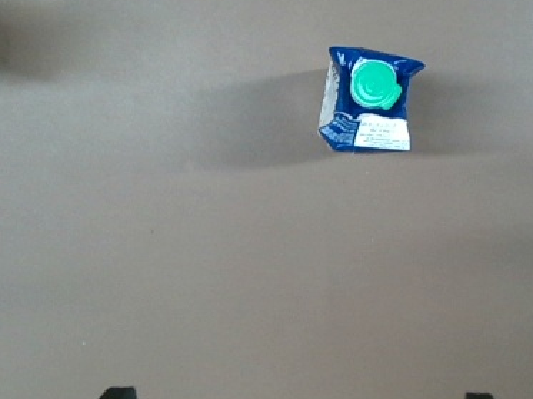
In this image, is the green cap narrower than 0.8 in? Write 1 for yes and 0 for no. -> 0
